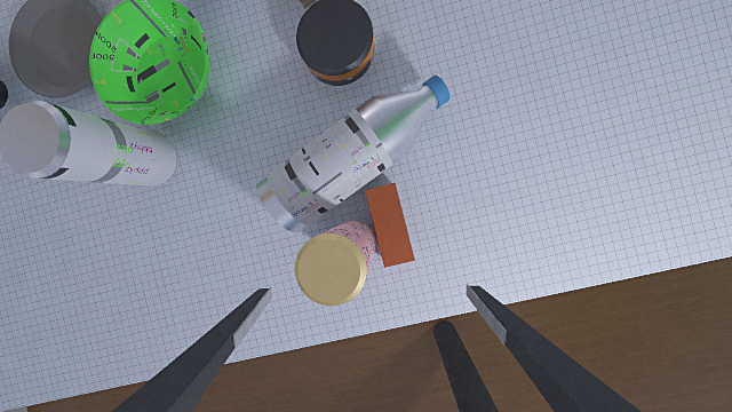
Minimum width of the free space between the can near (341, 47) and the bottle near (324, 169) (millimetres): 40 mm
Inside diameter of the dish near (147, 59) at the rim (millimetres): 139 mm
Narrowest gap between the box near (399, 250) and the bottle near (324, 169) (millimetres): 5 mm
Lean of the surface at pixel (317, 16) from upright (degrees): 90°
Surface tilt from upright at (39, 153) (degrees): 90°
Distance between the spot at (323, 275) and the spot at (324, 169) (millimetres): 106 mm
